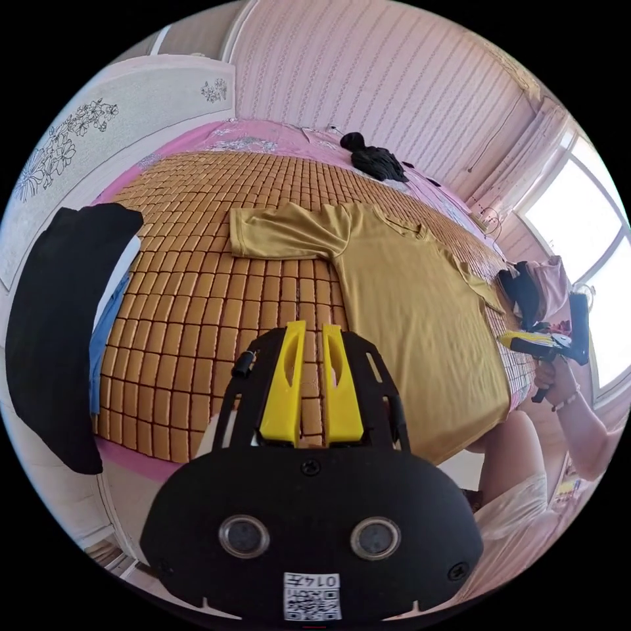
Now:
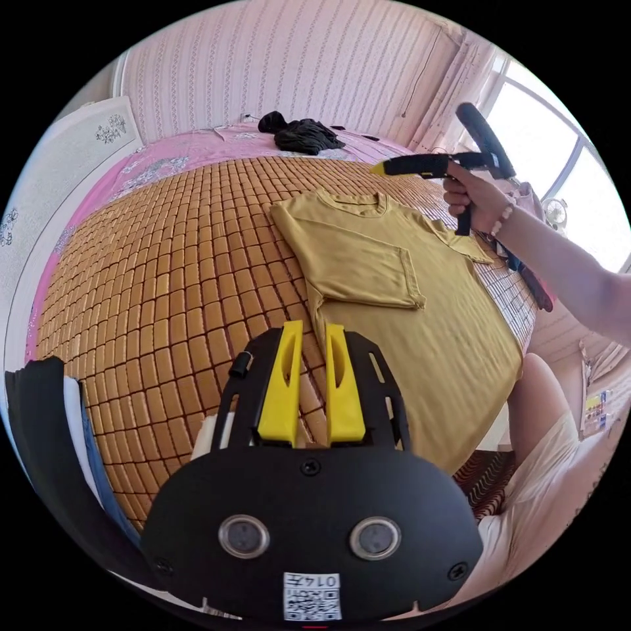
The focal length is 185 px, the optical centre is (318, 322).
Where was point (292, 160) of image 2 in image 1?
[361, 178]
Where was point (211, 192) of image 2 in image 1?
[294, 178]
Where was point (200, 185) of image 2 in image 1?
[285, 169]
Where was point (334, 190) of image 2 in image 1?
[387, 211]
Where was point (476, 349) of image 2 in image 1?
[467, 363]
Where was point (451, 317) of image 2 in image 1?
[452, 329]
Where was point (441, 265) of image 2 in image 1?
[455, 293]
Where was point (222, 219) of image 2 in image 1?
[299, 198]
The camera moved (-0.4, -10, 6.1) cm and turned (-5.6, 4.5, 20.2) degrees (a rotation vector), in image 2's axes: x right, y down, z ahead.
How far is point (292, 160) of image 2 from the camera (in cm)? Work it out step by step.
Match in image 1: (361, 178)
Lens distortion: too large to triangulate
Depth ≈ 46.0 cm
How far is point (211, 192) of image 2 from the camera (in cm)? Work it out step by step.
Match in image 1: (294, 178)
Lens distortion: too large to triangulate
Depth ≈ 31.3 cm
